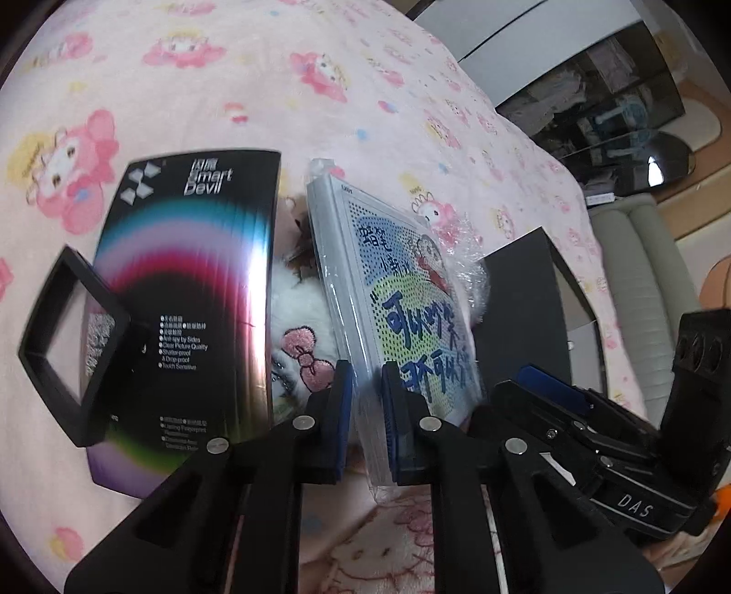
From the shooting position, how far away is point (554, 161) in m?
0.919

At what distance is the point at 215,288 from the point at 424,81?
612 mm

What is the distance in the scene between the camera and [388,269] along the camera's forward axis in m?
0.159

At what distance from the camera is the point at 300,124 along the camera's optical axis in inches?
8.34

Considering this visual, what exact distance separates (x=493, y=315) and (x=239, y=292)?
0.259 m

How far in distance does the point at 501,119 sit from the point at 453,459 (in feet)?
3.417

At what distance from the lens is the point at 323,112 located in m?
0.233

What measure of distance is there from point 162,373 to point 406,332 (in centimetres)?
12.4

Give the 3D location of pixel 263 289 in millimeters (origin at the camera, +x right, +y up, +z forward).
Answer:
(-45, 4, 121)

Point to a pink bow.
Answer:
[301,347]

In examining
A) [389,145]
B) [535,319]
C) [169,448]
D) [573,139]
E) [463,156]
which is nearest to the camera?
[169,448]

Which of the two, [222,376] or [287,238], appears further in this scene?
[287,238]

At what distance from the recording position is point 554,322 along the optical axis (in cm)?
21.7

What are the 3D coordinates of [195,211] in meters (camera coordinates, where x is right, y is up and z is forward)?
(-0.082, 0.043, 0.115)

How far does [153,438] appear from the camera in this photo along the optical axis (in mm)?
83

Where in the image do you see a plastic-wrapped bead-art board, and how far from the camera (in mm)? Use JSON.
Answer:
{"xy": [411, 292], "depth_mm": 171}

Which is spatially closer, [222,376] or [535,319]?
[222,376]

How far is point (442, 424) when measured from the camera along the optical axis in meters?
0.077

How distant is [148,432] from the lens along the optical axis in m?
0.083
